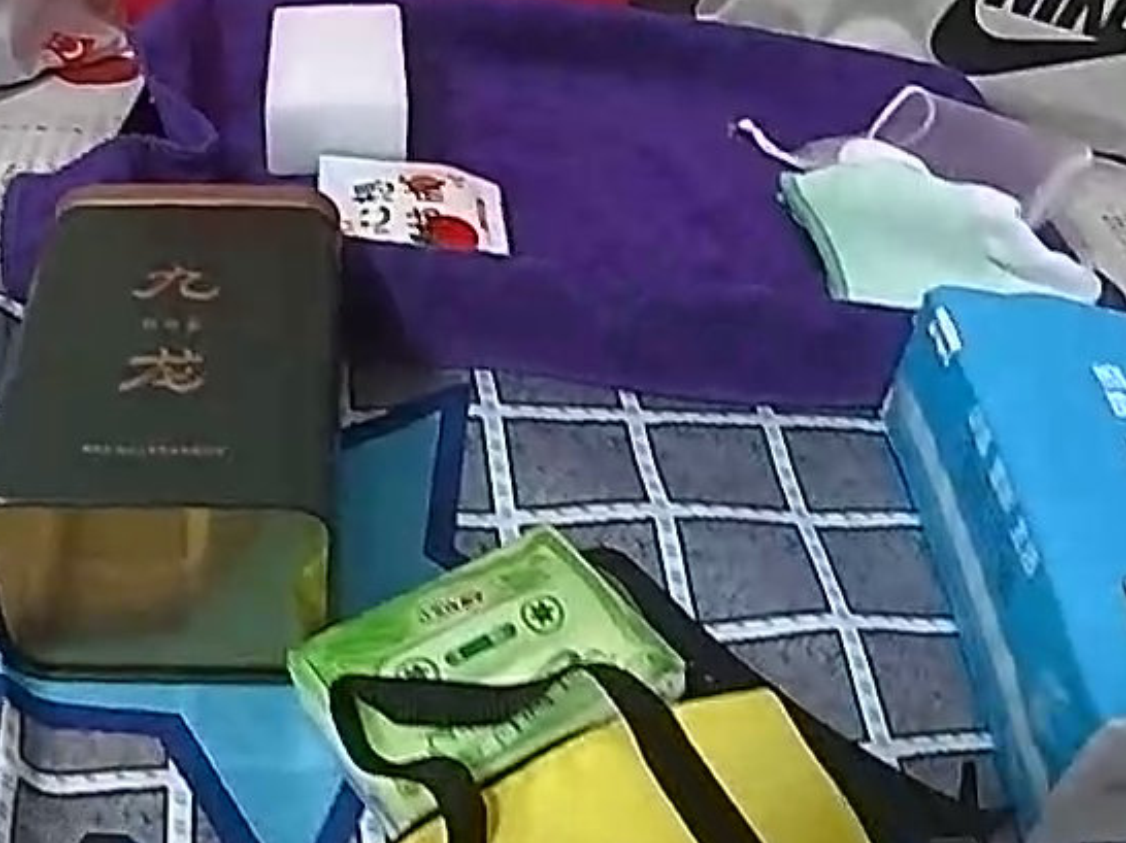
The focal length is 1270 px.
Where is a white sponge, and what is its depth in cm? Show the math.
Position in the image: (337, 62)
Opposite edges: (264, 93), (408, 83)
Apparent size = √((408 − 264)² + (93 − 83)²) = 144 px
True size ≈ 5.1 cm
Distance = focal length × true size / apparent size = 1270 × 5.1 / 144 = 45.0 cm
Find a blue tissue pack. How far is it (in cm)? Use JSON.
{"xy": [1120, 553], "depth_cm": 28.2}
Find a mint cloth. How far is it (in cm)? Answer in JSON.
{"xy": [914, 227], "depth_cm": 38.1}
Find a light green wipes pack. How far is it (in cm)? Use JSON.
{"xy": [481, 646], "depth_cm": 27.6}
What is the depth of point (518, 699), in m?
0.27
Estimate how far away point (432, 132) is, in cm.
47.0
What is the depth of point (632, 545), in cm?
34.2
